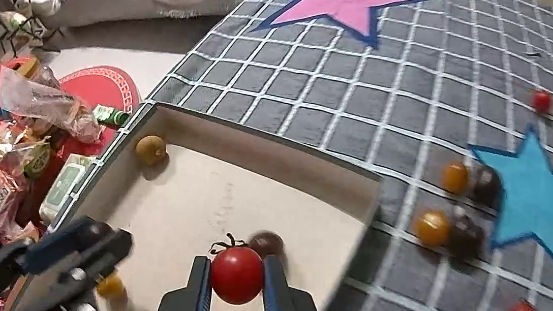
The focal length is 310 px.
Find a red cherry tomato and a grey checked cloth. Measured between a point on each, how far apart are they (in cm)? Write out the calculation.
Red cherry tomato: pixel (238, 273), depth ~ 10.6 cm
Grey checked cloth: pixel (450, 78), depth ~ 23.4 cm
Offset in the image plane ~ 24.5 cm
Depth offset = 23.4 - 10.6 = 12.8 cm
Straight-line distance = sqrt(offset in the image plane**2 + depth offset**2) = sqrt(24.5**2 + 12.8**2) = 27.6 cm
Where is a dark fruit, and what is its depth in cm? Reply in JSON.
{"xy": [466, 236], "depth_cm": 15.5}
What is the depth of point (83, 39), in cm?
199.6
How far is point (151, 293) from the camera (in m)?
0.218
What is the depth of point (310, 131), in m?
0.252
